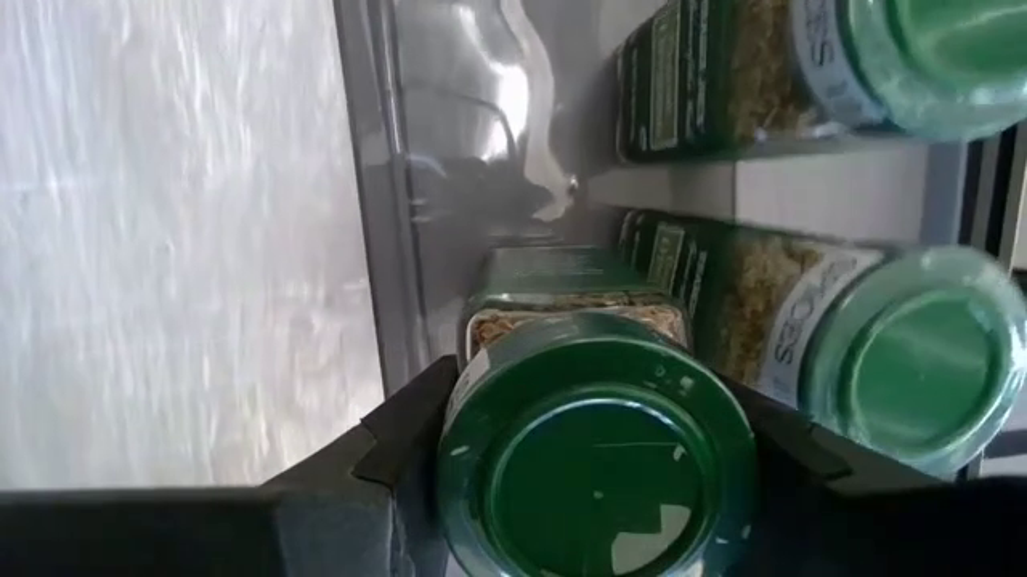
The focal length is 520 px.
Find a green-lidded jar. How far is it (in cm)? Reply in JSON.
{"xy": [597, 449], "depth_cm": 7.0}
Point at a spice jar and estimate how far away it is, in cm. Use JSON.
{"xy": [761, 77], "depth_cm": 9.9}
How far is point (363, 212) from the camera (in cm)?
18.0
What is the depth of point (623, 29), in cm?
18.0
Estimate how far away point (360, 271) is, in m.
0.184
